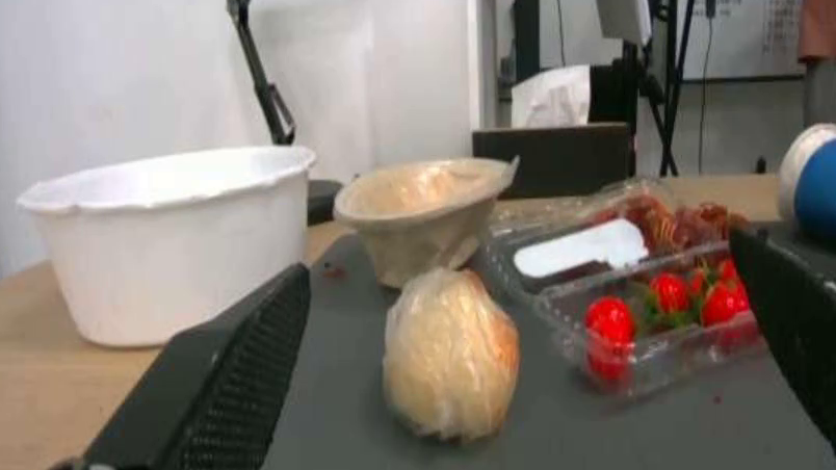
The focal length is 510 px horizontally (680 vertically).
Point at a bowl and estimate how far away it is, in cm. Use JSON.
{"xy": [160, 242], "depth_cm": 36.1}
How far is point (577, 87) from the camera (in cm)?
76.6
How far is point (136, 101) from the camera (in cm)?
86.3
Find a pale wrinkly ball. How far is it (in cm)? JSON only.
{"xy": [451, 344], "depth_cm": 26.4}
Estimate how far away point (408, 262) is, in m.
0.433
